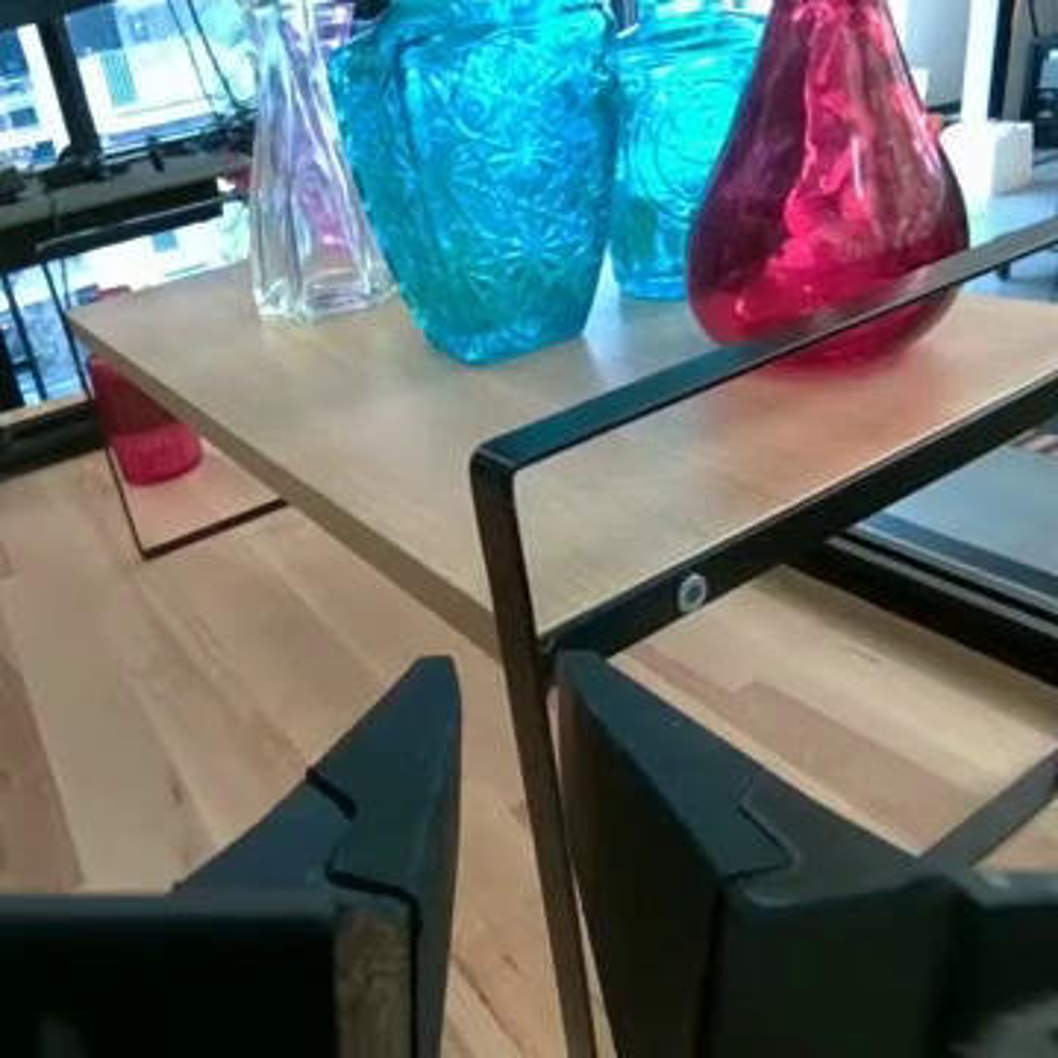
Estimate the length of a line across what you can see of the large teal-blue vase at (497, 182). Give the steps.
Real size: about 7.4 cm
Endpoints: (360, 182), (609, 182)
Apparent size = 609 - 360 = 249 px
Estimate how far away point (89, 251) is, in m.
1.081
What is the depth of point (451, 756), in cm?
8.0
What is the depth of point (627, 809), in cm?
7.8
